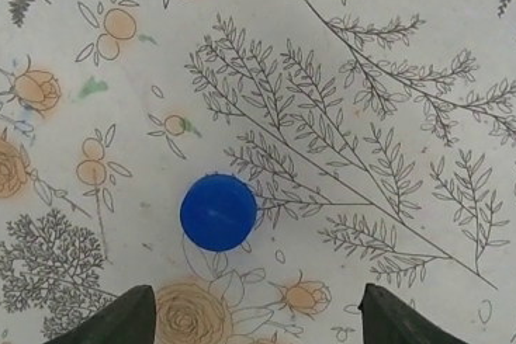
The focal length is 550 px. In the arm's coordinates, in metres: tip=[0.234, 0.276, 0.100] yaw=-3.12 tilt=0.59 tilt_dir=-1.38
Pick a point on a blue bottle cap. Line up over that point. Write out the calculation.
Blue bottle cap: pixel (217, 214)
Going straight down, the gripper lands at: (283, 216)
Error right in the picture ≈ -0.025 m
Error up in the picture ≈ 0.004 m
Picture right, in the arm's axes = (cos(yaw), sin(yaw)) = (cos(-3.12), sin(-3.12)) = (-1.000, -0.022)
Picture up, in the arm's axes = (-sin(yaw), cos(yaw)) = (0.022, -1.000)
Move = error right × picture right + error up × picture up = -0.025 × (-1.000, -0.022) + 0.004 × (0.022, -1.000) = (0.025, -0.003) m
New position = tip + move = (0.234, 0.276) + (0.025, -0.003) = (0.259, 0.273) m
Distance to move = √(0.025² + (-0.003)²) = 0.025 m
Lined up to begin with (within 0.02 m)? 0.025 ≥ 0.02, so no
